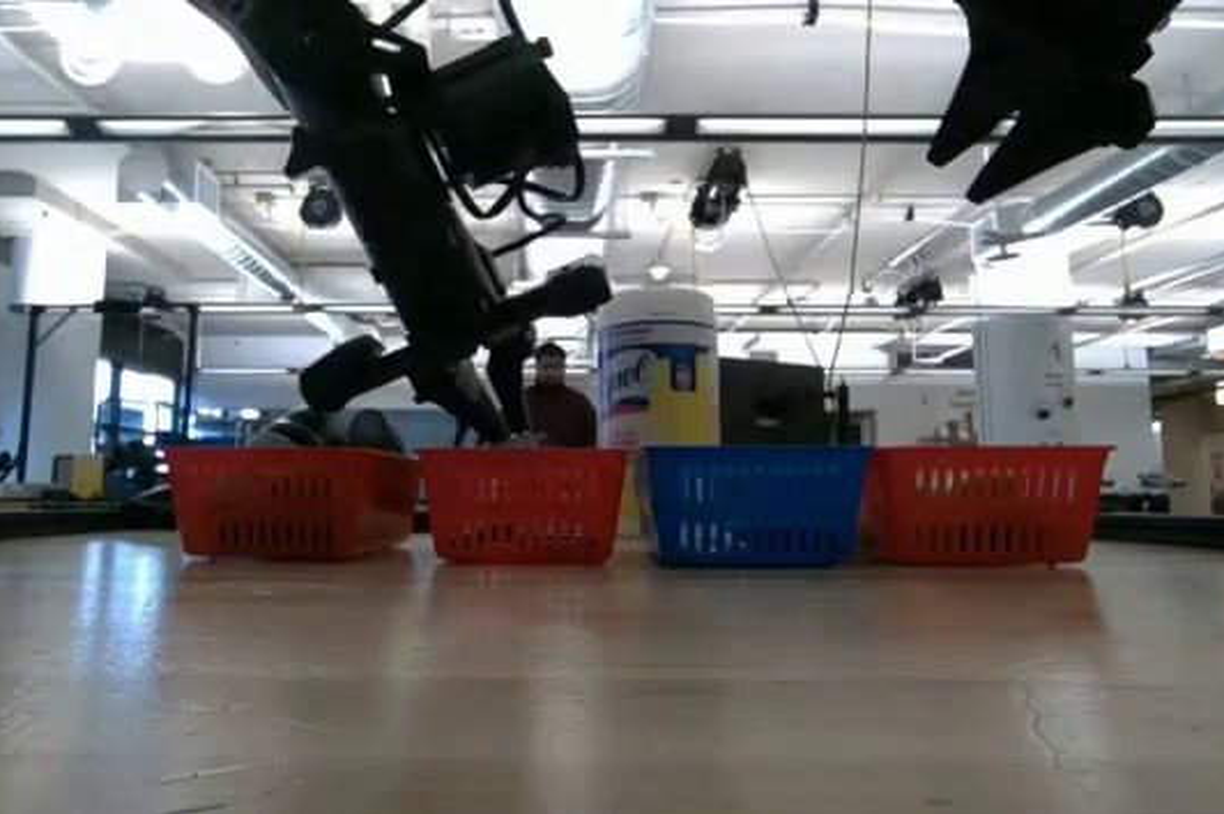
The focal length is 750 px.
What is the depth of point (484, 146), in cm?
40.1
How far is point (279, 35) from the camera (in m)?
0.385
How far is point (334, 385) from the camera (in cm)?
43.0
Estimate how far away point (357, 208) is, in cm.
39.9
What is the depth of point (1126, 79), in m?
0.441
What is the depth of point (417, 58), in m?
0.386
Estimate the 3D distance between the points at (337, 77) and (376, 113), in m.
0.062
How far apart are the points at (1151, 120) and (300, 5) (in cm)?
49.2
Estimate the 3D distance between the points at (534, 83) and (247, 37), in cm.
14.9
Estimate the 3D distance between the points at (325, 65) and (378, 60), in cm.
2.8
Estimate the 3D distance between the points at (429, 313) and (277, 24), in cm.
16.5
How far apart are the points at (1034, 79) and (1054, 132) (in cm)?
8.7
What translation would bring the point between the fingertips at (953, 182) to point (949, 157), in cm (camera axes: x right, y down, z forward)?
-1.9, -0.5, -3.1
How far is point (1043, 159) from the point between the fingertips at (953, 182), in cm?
5.4
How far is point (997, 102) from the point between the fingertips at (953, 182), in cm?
6.1
